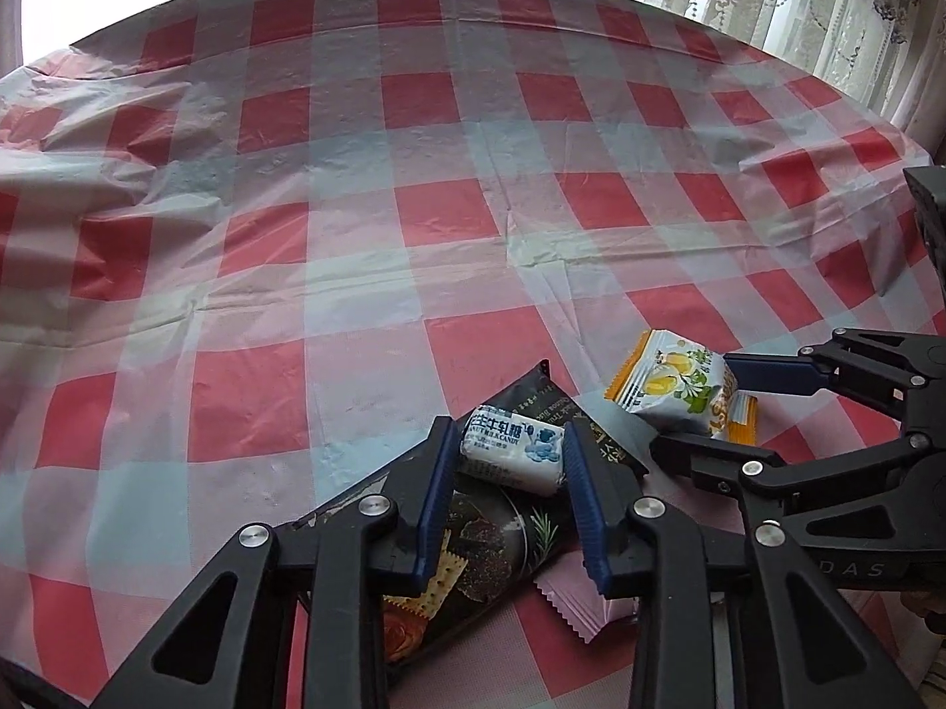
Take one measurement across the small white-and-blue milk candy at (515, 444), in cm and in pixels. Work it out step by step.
Physical size ≈ 2.3 cm
Edges: (505, 485), (523, 415)
Size in pixels = √((523 - 505)² + (485 - 415)²) = 72 px
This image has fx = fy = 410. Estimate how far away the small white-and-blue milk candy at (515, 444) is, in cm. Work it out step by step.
Depth = focal length × physical size / size in pixels = 410 × 2.3 / 72 = 13.1 cm
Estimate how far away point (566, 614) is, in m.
0.10
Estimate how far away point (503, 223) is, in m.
0.24
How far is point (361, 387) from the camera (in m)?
0.16
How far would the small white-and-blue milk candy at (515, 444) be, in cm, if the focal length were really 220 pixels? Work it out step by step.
Depth = focal length × physical size / size in pixels = 220 × 2.3 / 72 = 7.0 cm
